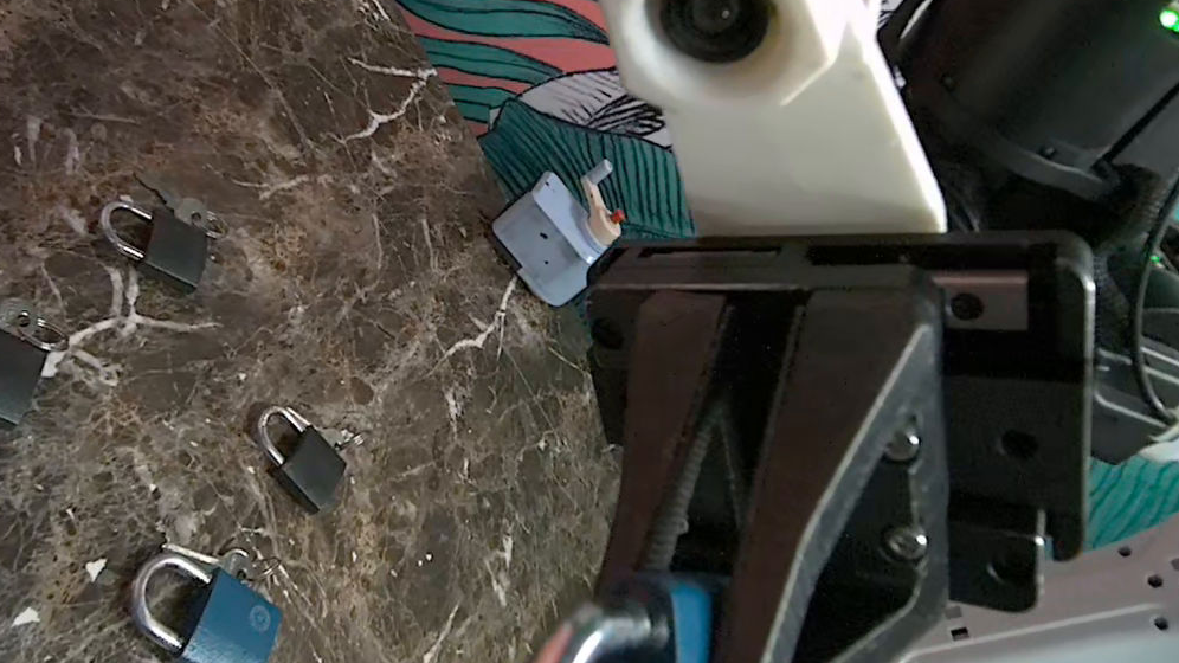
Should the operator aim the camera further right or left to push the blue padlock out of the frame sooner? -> Right
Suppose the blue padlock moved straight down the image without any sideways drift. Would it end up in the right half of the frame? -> No
